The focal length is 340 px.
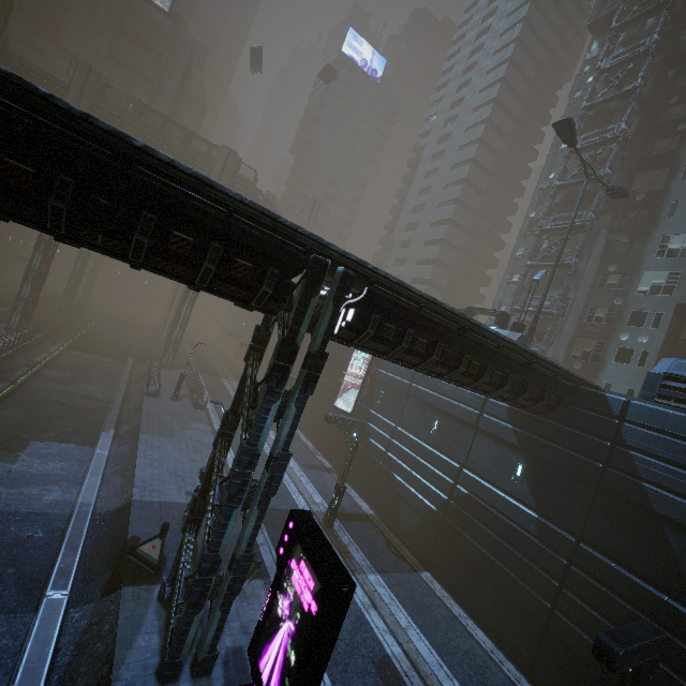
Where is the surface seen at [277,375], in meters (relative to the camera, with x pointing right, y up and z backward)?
(-1.73, -0.86, -8.99)

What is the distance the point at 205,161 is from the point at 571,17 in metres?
59.2

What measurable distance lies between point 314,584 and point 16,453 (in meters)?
19.8

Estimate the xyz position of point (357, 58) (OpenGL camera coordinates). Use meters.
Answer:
(2.91, 57.20, -68.94)

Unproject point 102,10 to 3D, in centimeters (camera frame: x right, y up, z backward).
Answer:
(-3510, 4855, -5003)

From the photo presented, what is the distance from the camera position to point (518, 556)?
49.8 feet

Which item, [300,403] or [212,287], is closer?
[212,287]

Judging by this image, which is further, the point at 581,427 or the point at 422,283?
the point at 422,283

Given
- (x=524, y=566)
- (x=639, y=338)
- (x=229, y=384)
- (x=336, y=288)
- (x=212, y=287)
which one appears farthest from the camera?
(x=229, y=384)

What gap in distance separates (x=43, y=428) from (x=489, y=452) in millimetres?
26143

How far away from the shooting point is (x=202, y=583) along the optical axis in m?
9.04

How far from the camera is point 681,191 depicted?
26.5 meters

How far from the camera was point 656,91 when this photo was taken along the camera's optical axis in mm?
29453

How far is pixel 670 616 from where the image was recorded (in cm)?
1104

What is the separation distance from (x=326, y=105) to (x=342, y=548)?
7676 centimetres

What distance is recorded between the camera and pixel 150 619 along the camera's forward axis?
10.7m

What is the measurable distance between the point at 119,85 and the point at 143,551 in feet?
207

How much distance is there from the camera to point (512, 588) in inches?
590

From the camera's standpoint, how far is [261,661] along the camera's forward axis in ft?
24.0

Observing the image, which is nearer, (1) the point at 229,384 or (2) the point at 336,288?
(2) the point at 336,288

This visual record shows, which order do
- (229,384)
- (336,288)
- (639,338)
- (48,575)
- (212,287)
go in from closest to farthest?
(212,287) < (336,288) < (48,575) < (639,338) < (229,384)

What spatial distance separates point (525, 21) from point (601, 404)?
200ft

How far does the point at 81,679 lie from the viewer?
9180 millimetres
